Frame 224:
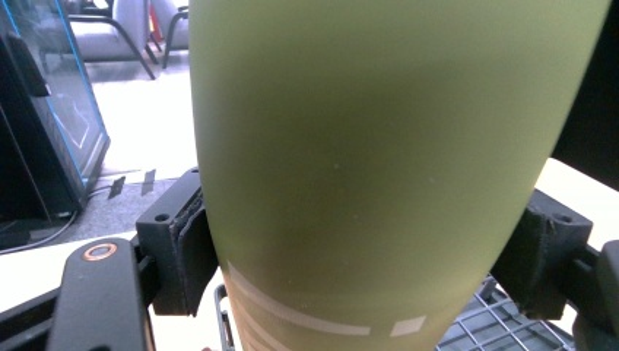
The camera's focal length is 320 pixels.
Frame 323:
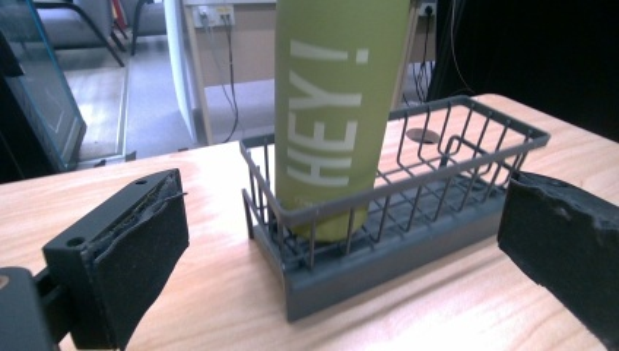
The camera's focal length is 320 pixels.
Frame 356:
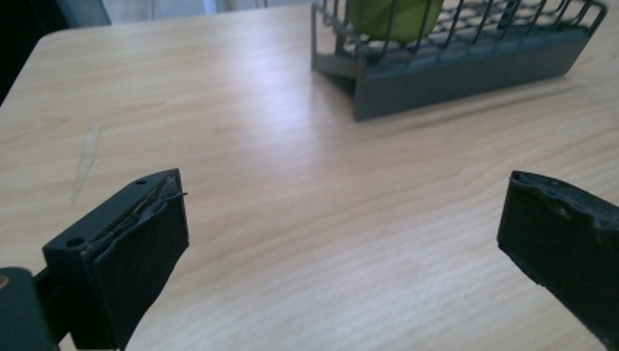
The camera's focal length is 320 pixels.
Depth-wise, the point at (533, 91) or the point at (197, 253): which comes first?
point at (197, 253)

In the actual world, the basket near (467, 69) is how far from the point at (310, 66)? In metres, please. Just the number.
0.14

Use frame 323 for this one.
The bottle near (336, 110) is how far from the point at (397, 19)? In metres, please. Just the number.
0.05

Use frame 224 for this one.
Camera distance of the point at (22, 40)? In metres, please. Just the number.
0.97

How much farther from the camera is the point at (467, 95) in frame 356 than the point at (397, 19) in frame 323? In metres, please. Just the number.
0.13

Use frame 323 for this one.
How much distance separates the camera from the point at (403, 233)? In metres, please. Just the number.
0.25

